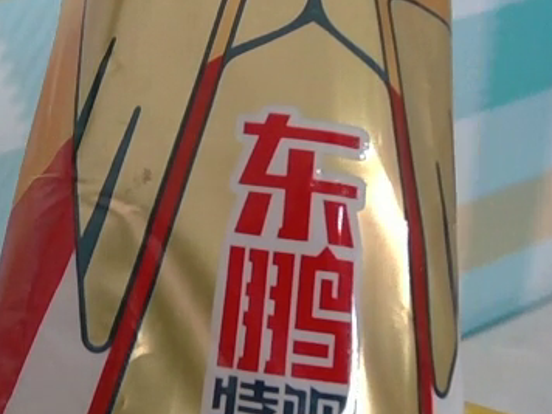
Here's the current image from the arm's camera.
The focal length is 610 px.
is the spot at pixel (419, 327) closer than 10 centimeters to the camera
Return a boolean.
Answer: True
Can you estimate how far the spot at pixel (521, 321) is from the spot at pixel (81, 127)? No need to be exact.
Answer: 68 centimeters
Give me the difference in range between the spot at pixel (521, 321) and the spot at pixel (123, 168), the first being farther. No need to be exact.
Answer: 61 centimeters
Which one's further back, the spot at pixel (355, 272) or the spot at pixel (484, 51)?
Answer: The spot at pixel (484, 51)
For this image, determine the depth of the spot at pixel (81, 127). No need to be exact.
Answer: 7 centimeters
